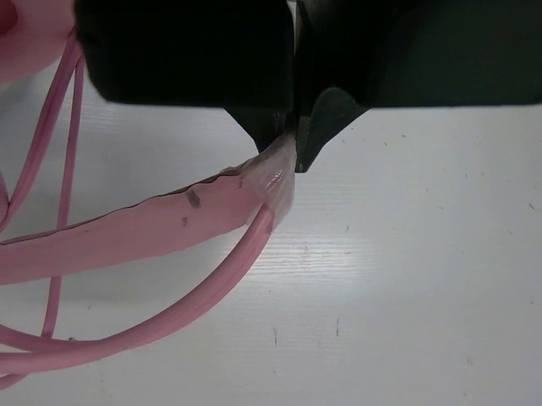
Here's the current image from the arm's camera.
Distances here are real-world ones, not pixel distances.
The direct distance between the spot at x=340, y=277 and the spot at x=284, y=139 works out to twenty-seven centimetres.
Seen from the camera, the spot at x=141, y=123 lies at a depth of thirty-four centimetres.
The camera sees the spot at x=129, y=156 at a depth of thirty-three centimetres.
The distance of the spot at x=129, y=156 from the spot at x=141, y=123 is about four centimetres.
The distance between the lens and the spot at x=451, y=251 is thirty-seven centimetres.
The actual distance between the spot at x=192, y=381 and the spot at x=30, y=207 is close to twenty-two centimetres.
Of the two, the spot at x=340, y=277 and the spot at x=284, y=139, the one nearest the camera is the spot at x=284, y=139.
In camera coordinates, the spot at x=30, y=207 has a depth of thirty-one centimetres.
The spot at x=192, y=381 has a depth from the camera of thirty-one centimetres.
